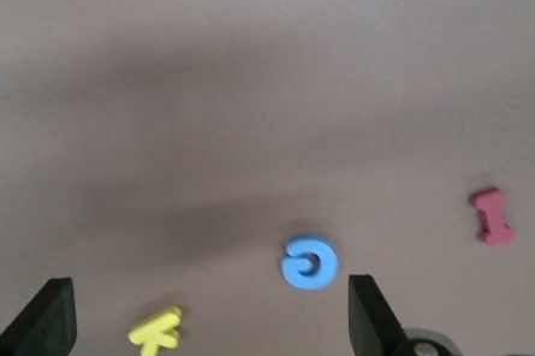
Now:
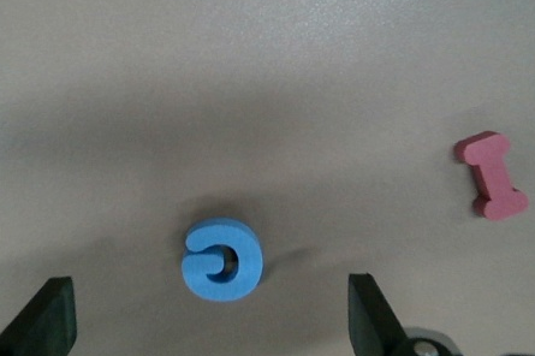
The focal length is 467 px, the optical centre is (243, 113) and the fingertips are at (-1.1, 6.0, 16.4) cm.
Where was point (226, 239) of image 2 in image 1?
[313, 248]
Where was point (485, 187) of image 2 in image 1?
[487, 224]
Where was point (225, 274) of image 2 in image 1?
[311, 272]
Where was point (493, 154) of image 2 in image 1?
[495, 203]
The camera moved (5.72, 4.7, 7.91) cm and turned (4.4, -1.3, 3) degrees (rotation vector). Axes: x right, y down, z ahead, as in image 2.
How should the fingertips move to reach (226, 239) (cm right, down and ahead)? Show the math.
In image 1: (313, 248)
Lens distortion: small
With the camera's turn undone = (313, 248) rotated by (-4.4, 1.3, -3) degrees = (334, 284)
Parallax in x = 334 - 226 = 108 px
Pixels from centre = 334 - 243 = 91 px
Depth = (focal length * move right - pixels from centre * move ahead) / parallax = (467 * 5.72 - 91 * 7.91) / 108 = (2671.24 - 719.81) / 108 = 1951.43 / 108 = 18.1 cm
Right of the camera = (x - centre x) * depth / focal length = (226 - 243) * 18.1 / 467 = -0.7 cm
Down from the camera = (y - centre y) * depth / focal length = (239 - 113) * 18.1 / 467 = 4.9 cm
Offset = (right, down, depth) - fingertips = (-0.7, 4.9, 18.1) - (-1.1, 6.0, 16.4) = (0.4, -1.1, 1.7) cm
Between the fingers? no
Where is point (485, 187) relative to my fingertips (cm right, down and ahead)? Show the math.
In image 1: (487, 224)
Lens distortion: small
With the camera's turn undone = (487, 224) rotated by (-4.4, 1.3, -3) degrees = (513, 251)
Parallax in y = 251 - 187 = 64 px
Pixels from centre = 251 - 113 = 138 px
Depth = (focal length * move down - pixels from centre * move ahead) / parallax = (467 * 4.7 - 138 * 7.91) / 64 = (2194.9 - 1091.58) / 64 = 1103.32 / 64 = 17.2 cm
Right of the camera = (x - centre x) * depth / focal length = (485 - 243) * 17.2 / 467 = 8.9 cm
Down from the camera = (y - centre y) * depth / focal length = (187 - 113) * 17.2 / 467 = 2.7 cm
Offset = (right, down, depth) - fingertips = (8.9, 2.7, 17.2) - (-1.1, 6.0, 16.4) = (10.0, -3.3, 0.8) cm
Between the fingers? no
